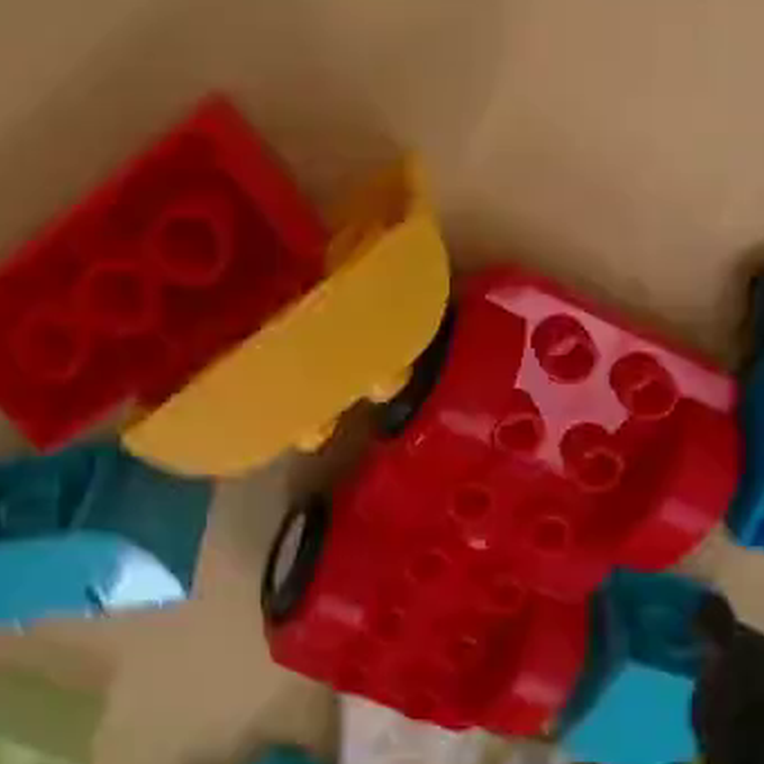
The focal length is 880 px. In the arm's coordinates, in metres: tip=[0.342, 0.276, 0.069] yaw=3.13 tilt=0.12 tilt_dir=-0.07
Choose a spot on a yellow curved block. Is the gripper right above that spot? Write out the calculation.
Yellow curved block: at (308, 338)
Spot straight below the gripper: (324, 417)
Offset right in the picture ≈ -0.002 m
Offset up in the picture ≈ 0.014 m
Picture right, in the arm's axes = (cos(yaw), sin(yaw)) = (cos(3.13), sin(3.13)) = (-1.000, 0.012)
Picture up, in the arm's axes = (-sin(yaw), cos(yaw)) = (-0.012, -1.000)
Move = offset right × picture right + offset up × picture up = -0.002 × (-1.000, 0.012) + 0.014 × (-0.012, -1.000) = (0.002, -0.014) m
New position = tip + move = (0.342, 0.276) + (0.002, -0.014) = (0.344, 0.262) m
Distance to move = √(0.002² + (-0.014)²) = 0.014 m
Lined up (within 0.02 m)? 0.014 < 0.02, so yes
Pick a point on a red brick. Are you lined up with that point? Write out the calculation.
Red brick: at (138, 277)
Spot straight below the gripper: (324, 417)
Offset right in the picture ≈ -0.030 m
Offset up in the picture ≈ 0.022 m
Picture right, in the arm's axes = (cos(yaw), sin(yaw)) = (cos(3.13), sin(3.13)) = (-1.000, 0.012)
Picture up, in the arm's axes = (-sin(yaw), cos(yaw)) = (-0.012, -1.000)
Move = offset right × picture right + offset up × picture up = -0.030 × (-1.000, 0.012) + 0.022 × (-0.012, -1.000) = (0.030, -0.022) m
New position = tip + move = (0.342, 0.276) + (0.030, -0.022) = (0.372, 0.254) m
Distance to move = √(0.030² + (-0.022)²) = 0.037 m
Lined up (within 0.02 m)? 0.037 ≥ 0.02, so no
